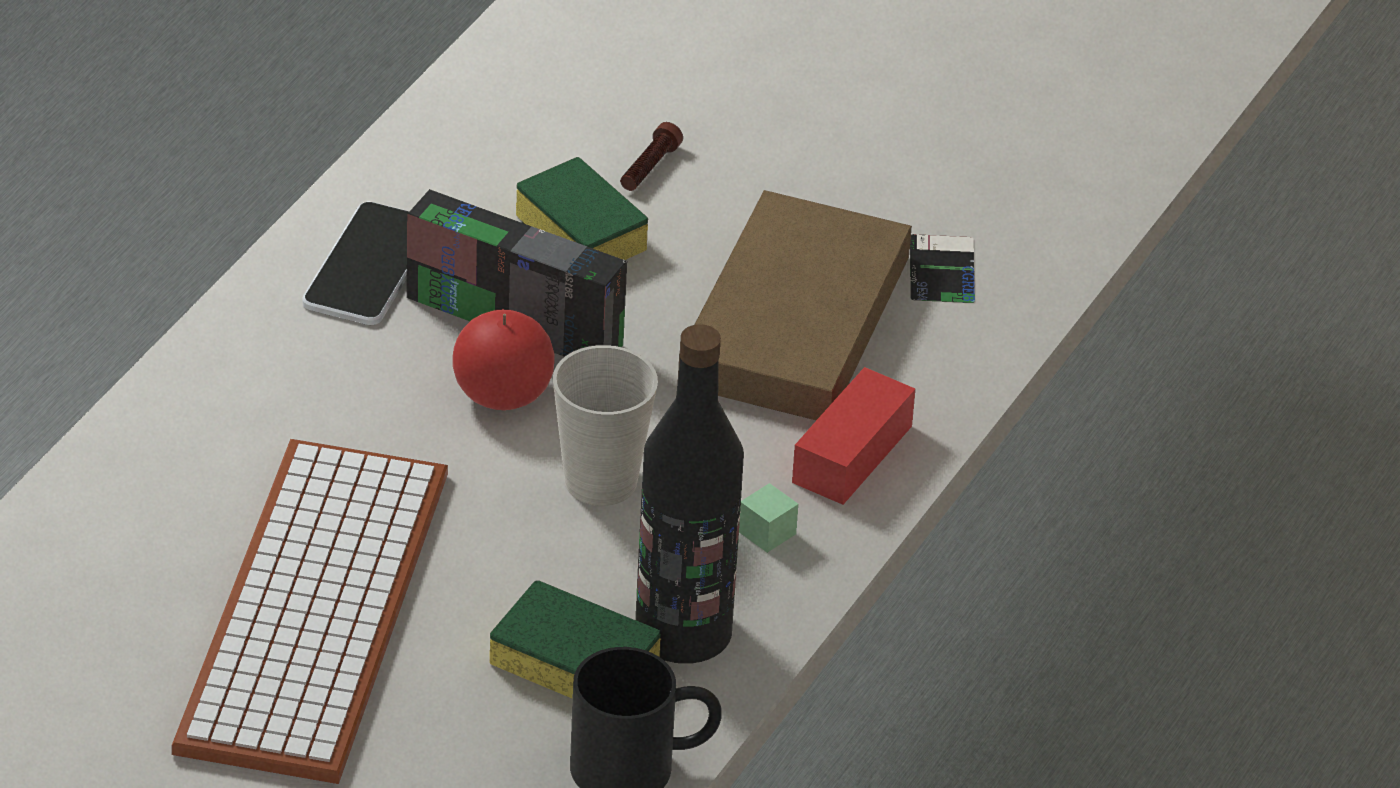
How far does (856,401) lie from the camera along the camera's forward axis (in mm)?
4412

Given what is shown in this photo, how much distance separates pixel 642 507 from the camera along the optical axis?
13.667 ft

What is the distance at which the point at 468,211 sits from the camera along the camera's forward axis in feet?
14.733

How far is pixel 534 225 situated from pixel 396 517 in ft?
1.280

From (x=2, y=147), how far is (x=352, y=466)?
4.992 ft

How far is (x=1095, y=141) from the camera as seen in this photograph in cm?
474.5

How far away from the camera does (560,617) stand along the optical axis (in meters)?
4.219

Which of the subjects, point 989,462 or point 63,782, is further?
point 989,462

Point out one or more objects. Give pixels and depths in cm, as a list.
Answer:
- block (853, 435): 438.1 cm
- keyboard (311, 612): 423.5 cm

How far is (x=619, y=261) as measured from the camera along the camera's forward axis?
445.1cm

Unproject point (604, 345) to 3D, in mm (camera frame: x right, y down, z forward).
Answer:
(-76, -39, 4347)

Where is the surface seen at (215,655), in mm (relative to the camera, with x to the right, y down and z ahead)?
(-372, 201, 4198)

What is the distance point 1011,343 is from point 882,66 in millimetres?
381

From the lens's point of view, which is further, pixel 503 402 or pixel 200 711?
pixel 503 402

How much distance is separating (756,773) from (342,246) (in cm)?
80.9

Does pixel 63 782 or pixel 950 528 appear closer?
pixel 63 782

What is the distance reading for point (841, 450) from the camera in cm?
436.6

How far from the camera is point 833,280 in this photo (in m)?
4.532
